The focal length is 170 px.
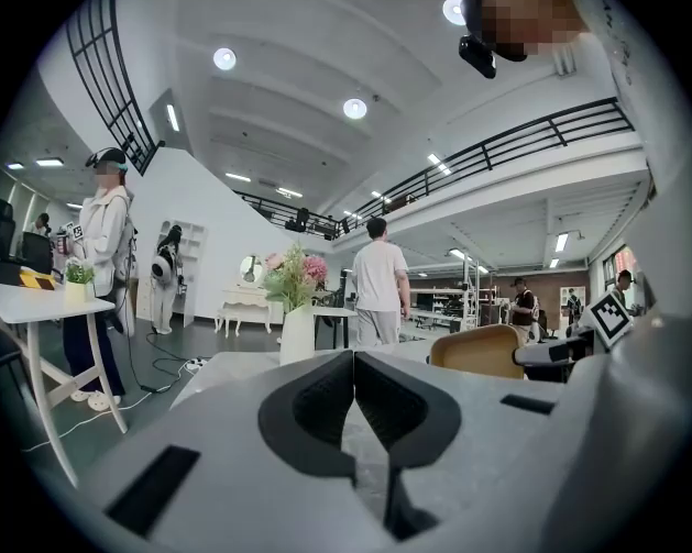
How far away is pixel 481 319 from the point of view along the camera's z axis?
7.658ft

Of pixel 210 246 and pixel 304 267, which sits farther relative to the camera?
pixel 210 246

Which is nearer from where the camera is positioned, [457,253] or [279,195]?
[457,253]

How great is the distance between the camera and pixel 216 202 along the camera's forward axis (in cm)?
258.9

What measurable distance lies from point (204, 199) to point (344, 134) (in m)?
3.91

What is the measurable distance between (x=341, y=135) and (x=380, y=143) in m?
1.11

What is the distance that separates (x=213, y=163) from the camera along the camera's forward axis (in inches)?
154.75

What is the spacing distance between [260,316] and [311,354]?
316.6 cm

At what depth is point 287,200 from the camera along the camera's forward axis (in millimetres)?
5601

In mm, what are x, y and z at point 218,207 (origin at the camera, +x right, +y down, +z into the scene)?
(-2474, -1328, 2618)

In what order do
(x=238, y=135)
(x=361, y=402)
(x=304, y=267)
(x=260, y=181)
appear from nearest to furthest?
(x=361, y=402) < (x=304, y=267) < (x=238, y=135) < (x=260, y=181)

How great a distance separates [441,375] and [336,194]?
6.24 meters

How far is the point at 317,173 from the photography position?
5.13 meters

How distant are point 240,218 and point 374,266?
296.2 centimetres

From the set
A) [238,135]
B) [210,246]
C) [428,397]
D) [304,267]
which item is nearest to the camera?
[428,397]

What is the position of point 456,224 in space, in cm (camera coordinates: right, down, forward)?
(220.8, -103.5, 288.4)

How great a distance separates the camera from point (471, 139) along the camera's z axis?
2.45 meters

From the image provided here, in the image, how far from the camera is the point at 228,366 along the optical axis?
0.34m

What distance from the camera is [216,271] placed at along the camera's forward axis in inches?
103.45

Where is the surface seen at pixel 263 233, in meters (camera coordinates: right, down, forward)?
(-1.698, -0.878, 3.160)

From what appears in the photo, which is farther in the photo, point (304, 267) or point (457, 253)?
point (457, 253)

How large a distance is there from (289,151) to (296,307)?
18.961ft

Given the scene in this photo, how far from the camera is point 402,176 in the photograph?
414.0 cm
